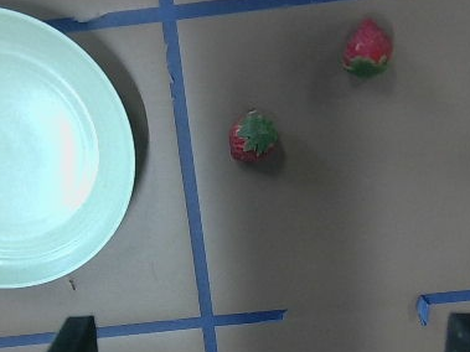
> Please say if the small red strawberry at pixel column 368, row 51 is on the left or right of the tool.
Right, I think.
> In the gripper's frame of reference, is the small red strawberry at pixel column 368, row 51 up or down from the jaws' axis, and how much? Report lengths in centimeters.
Shift 8.0 cm up.
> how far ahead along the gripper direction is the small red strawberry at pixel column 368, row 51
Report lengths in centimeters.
Approx. 23.3 cm.
